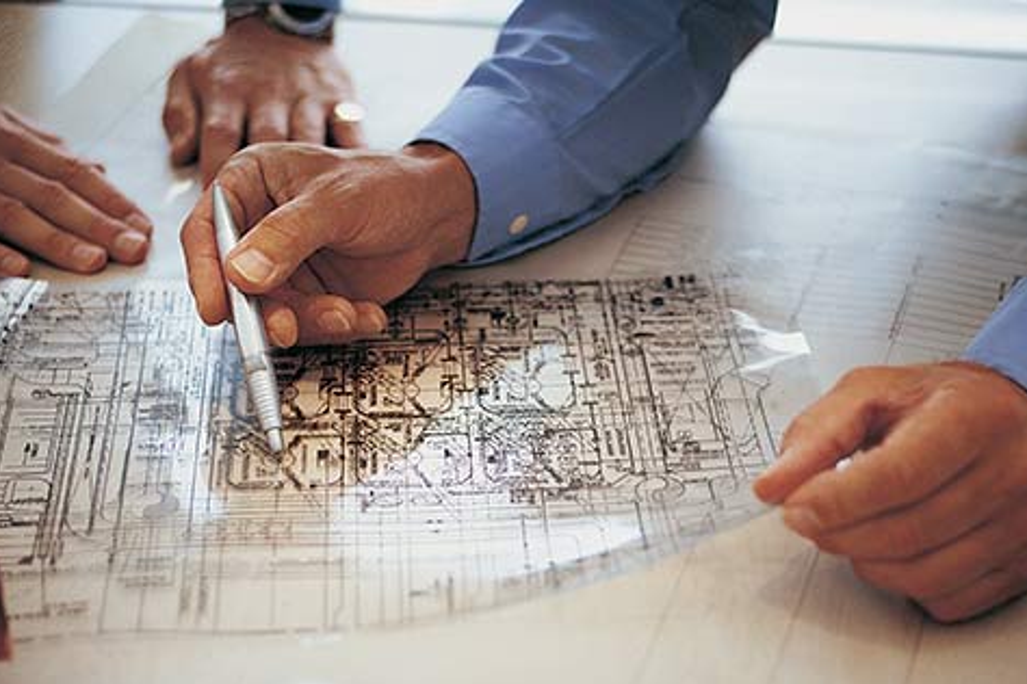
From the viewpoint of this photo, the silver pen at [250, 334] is 1081 millimetres away.
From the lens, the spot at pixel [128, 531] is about 1021 millimetres away.
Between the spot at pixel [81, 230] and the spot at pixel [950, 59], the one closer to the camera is the spot at pixel [81, 230].
